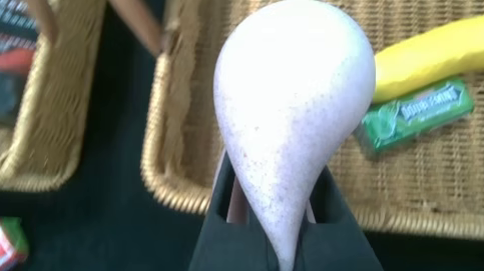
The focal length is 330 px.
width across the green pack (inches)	1.1
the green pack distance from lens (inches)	9.1
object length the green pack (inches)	3.3
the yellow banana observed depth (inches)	8.7
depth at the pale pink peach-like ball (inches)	3.0
